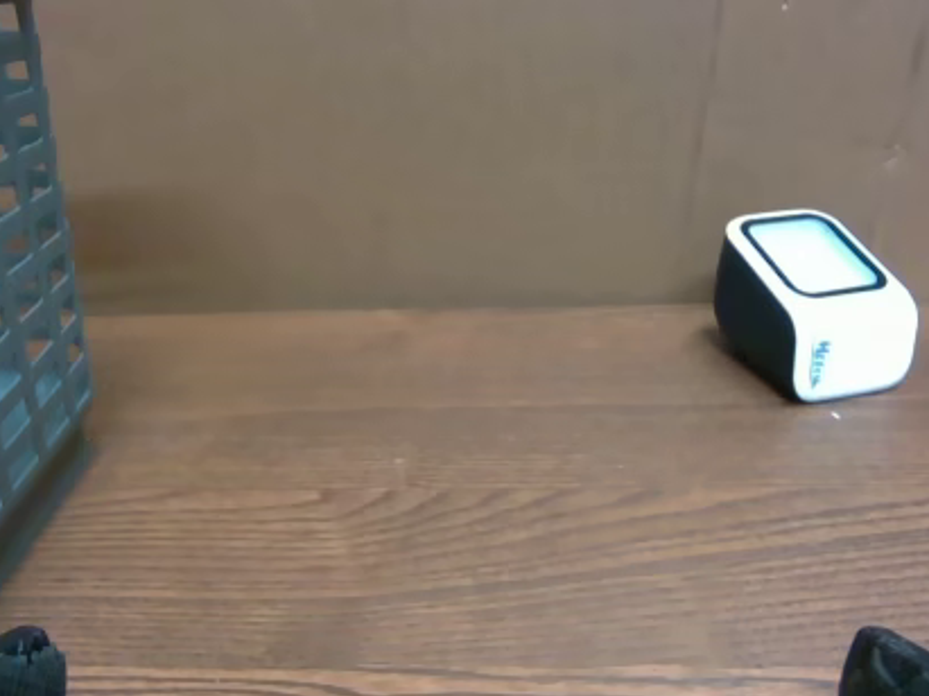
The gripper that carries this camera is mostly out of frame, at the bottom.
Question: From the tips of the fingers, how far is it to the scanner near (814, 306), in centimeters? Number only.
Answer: 43.2

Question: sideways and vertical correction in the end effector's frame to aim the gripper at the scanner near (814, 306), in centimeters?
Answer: right 23.0; down 6.8

